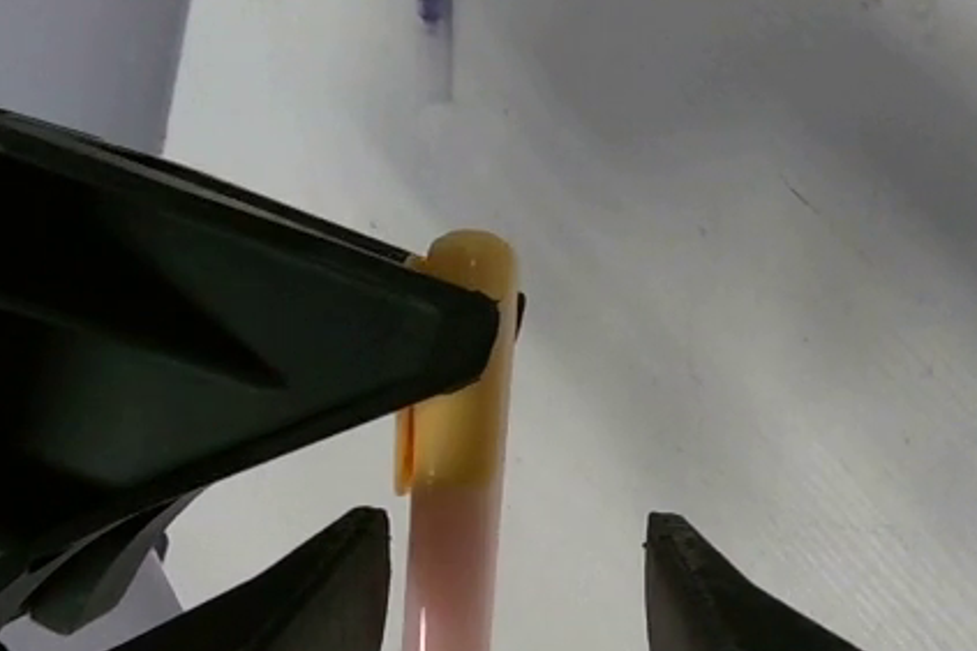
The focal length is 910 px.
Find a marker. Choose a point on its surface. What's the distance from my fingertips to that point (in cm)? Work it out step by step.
Where the fingertips would meet: pixel (513, 533), depth ~ 14.9 cm
Marker: pixel (453, 435), depth ~ 14.7 cm
Forward = object depth - fingertip depth = 14.7 - 14.9 = -0.2 cm
Right of the fingertips ~ -1.0 cm
Down from the fingertips ~ -1.6 cm
Straight-line distance = sqrt(forward**2 + right**2 + down**2) = sqrt((-0.2)**2 + (-1.0)**2 + (-1.6)**2) = 1.9 cm
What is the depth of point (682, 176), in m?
0.285
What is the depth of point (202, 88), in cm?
49.1
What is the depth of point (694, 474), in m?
0.305
